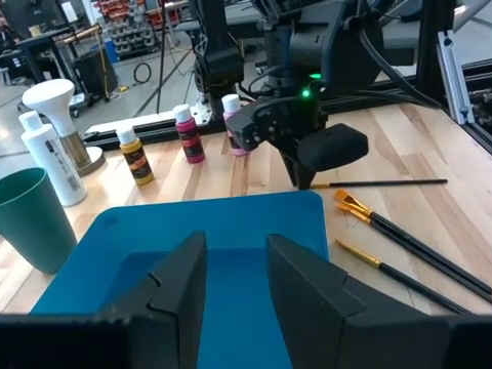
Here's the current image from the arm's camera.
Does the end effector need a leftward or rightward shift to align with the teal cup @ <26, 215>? Left
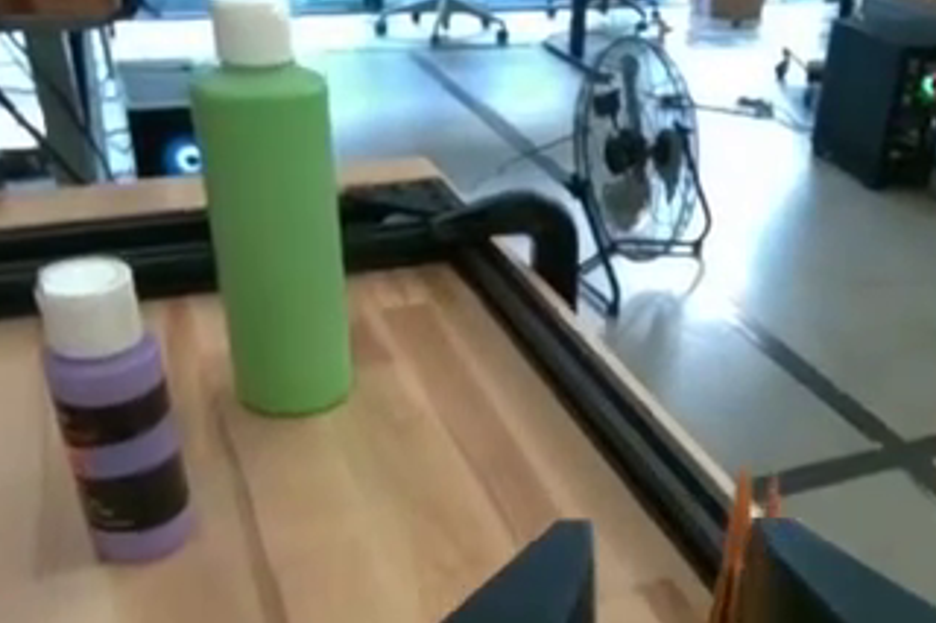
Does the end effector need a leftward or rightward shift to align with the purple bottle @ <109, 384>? Left
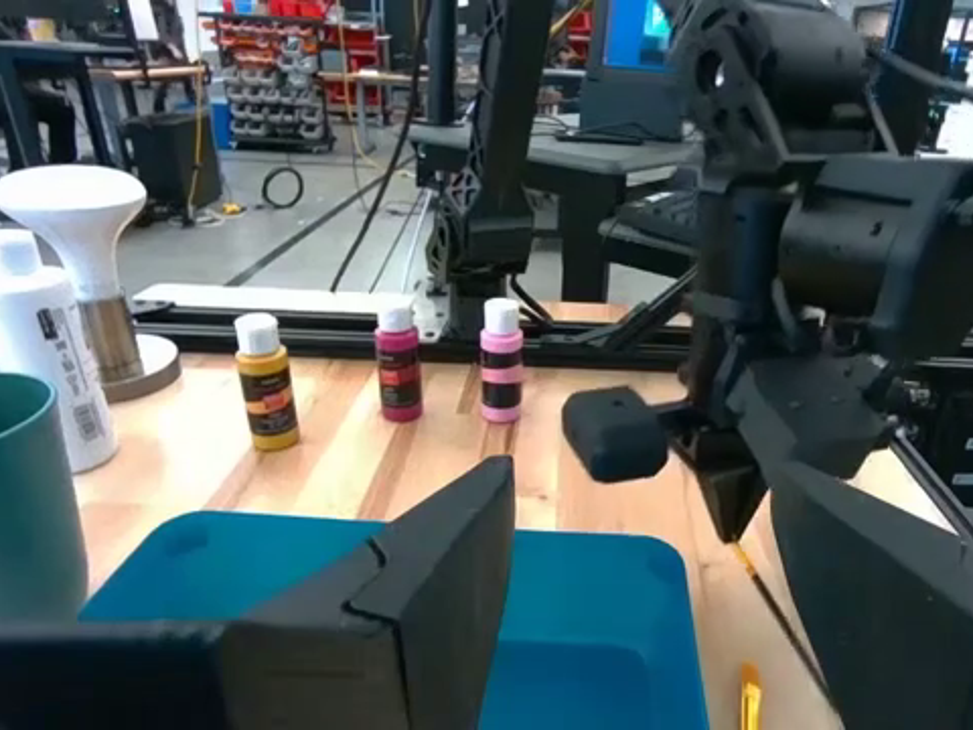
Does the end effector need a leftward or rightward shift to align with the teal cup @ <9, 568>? Left
